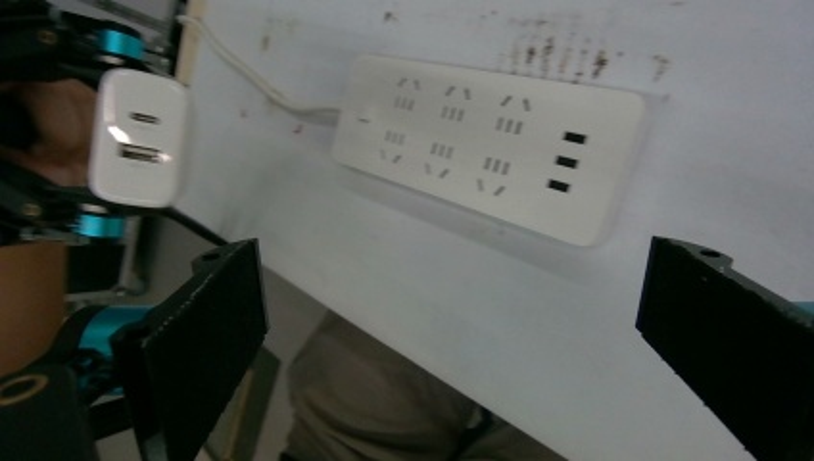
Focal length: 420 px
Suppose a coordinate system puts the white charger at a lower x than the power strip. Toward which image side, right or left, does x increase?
Right
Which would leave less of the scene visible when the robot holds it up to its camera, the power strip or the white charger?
The power strip
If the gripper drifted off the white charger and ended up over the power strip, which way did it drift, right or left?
Right
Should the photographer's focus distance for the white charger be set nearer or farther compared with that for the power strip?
Nearer
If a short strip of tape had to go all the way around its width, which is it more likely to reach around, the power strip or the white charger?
The white charger
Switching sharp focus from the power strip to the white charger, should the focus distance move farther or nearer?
Nearer
